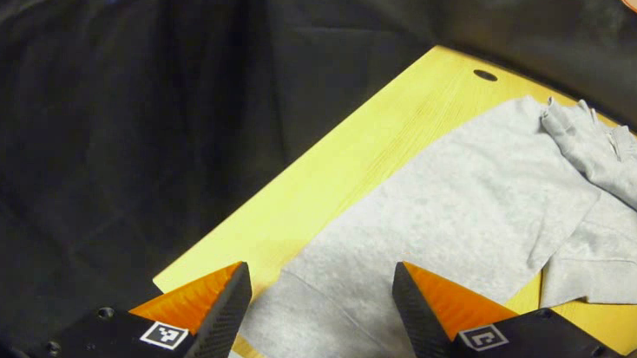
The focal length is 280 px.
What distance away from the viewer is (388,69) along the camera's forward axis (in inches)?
23.85

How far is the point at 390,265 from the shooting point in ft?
0.58

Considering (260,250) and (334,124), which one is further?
(334,124)

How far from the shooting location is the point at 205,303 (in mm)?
102

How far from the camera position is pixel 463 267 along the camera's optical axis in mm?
172

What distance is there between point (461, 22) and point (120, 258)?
36.29 inches

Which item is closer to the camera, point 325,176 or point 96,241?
point 325,176

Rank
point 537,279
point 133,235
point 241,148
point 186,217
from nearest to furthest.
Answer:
point 537,279
point 133,235
point 186,217
point 241,148

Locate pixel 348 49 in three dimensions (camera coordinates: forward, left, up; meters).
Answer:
(0.586, -0.070, 0.344)

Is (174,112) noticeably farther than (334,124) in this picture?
No

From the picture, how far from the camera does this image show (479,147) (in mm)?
261

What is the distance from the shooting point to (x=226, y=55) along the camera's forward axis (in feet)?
1.61

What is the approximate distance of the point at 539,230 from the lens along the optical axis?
18.2cm

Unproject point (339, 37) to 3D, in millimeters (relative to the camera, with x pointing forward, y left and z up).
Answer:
(566, -48, 371)

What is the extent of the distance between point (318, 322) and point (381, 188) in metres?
0.13

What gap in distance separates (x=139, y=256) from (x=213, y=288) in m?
0.51

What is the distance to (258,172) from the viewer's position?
0.80m

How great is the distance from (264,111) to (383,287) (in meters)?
0.65

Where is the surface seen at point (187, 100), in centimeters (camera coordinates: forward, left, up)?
(45.4, 24.3, 15.9)

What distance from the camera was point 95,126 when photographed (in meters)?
0.30

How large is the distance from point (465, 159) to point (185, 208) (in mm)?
552

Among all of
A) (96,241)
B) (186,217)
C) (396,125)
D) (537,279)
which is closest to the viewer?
(537,279)

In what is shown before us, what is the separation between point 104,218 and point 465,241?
51.4 cm
